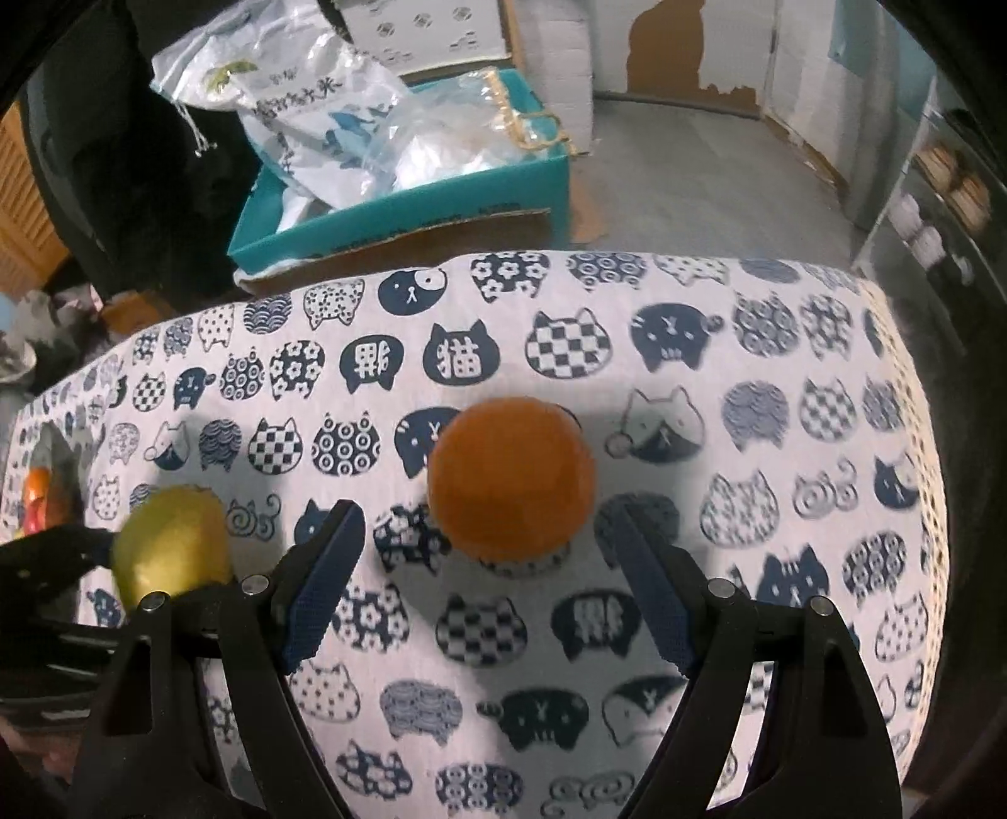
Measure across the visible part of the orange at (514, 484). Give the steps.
Physical size ≈ 6.0 cm
Opposite edges: (427, 487), (595, 482)
Size in the image = √((595 − 427)² + (487 − 482)²) = 168 px
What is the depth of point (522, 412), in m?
0.137
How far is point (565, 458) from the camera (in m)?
0.128
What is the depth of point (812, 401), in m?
0.150
